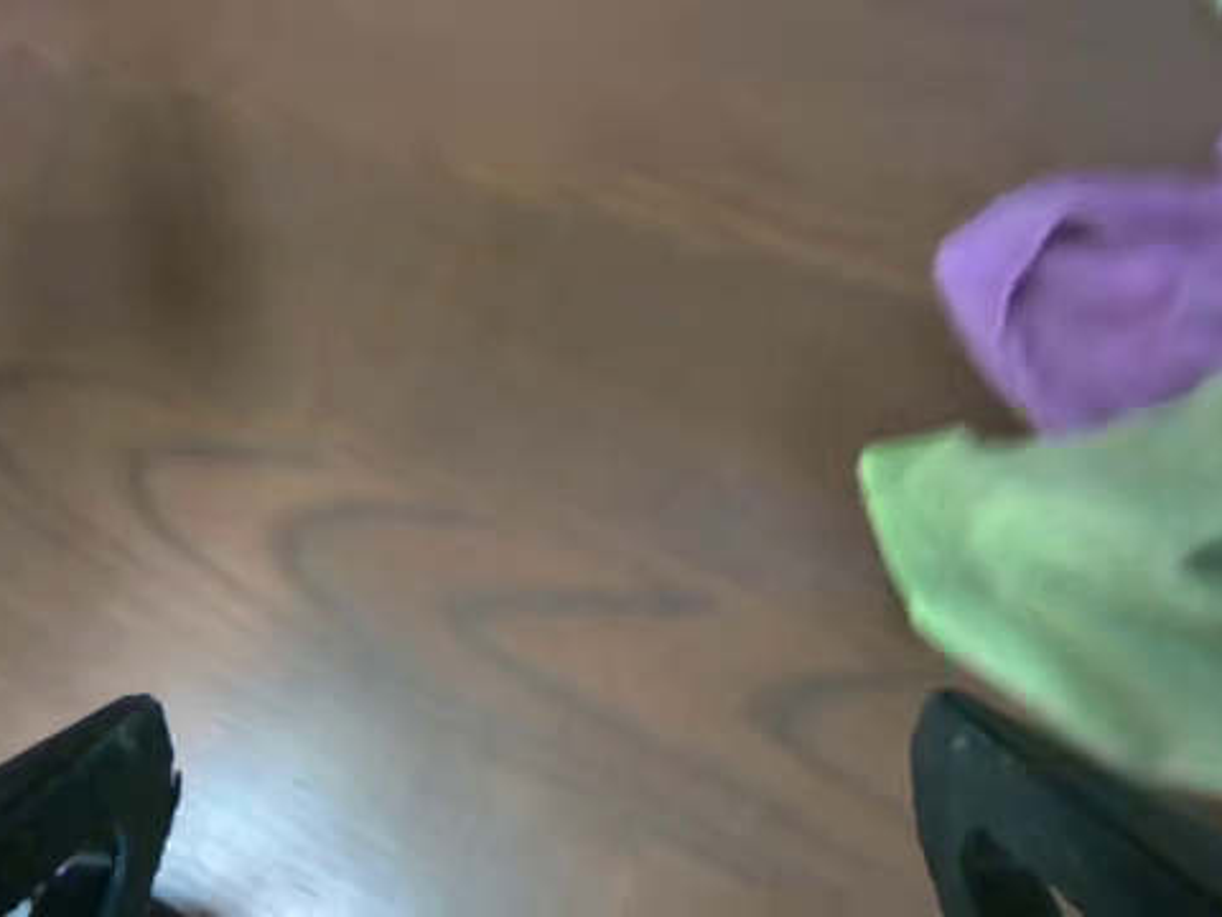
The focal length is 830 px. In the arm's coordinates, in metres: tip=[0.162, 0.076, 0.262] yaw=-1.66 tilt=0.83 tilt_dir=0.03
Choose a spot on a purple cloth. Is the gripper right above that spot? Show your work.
Purple cloth: pixel (1129, 281)
Where the gripper would land: (611, 790)
Error right in the picture ≈ 0.227 m
Error up in the picture ≈ 0.201 m
Picture right, in the arm's axes = (cos(yaw), sin(yaw)) = (cos(-1.66), sin(-1.66)) = (-0.089, -0.996)
Picture up, in the arm's axes = (-sin(yaw), cos(yaw)) = (0.996, -0.089)
Move = error right × picture right + error up × picture up = 0.227 × (-0.089, -0.996) + 0.201 × (0.996, -0.089) = (0.180, -0.244) m
New position = tip + move = (0.162, 0.076) + (0.180, -0.244) = (0.342, -0.168) m
Distance to move = √(0.180² + (-0.244)²) = 0.303 m
Lined up (within 0.02 m)? 0.303 ≥ 0.02, so no
